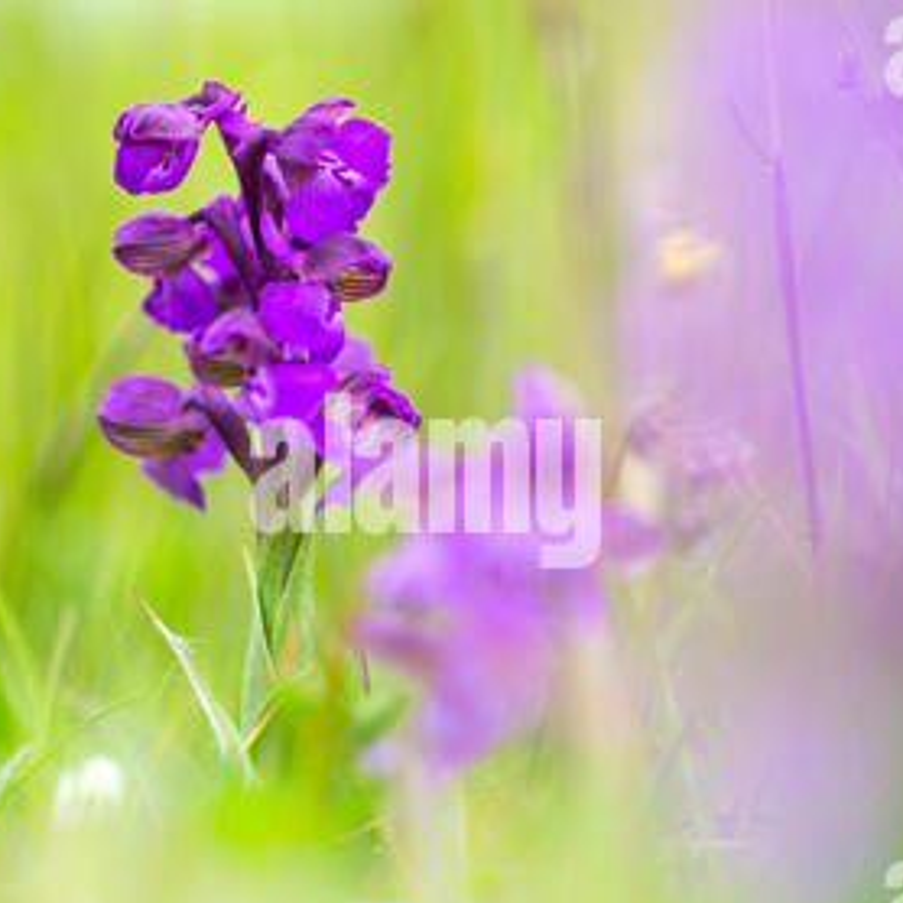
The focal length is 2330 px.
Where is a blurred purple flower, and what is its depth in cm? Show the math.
Position in the image: (492, 612)
Edge pixels: (420, 755), (576, 394)
Size in pixels = √((576 − 420)² + (755 − 394)²) = 393 px
Physical size ≈ 4.6 cm
Depth = focal length × physical size / size in pixels = 2330 × 4.6 / 393 = 27.3 cm
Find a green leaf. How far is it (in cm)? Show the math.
Position in the image: (274, 615)
Edge pixels: (251, 729), (293, 531)
Size in pixels = √((293 − 251)² + (729 − 531)²) = 202 px
Physical size ≈ 2.9 cm
Depth = focal length × physical size / size in pixels = 2330 × 2.9 / 202 = 33.5 cm
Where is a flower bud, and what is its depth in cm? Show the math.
Position in the image: (151, 417)
Edge pixels: (102, 407), (206, 433)
Size in pixels = √((206 − 102)² + (433 − 407)²) = 107 px
Physical size ≈ 1.6 cm
Depth = focal length × physical size / size in pixels = 2330 × 1.6 / 107 = 34.8 cm
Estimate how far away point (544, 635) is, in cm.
27.2
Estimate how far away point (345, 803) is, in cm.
30.4
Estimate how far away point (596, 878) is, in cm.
27.1
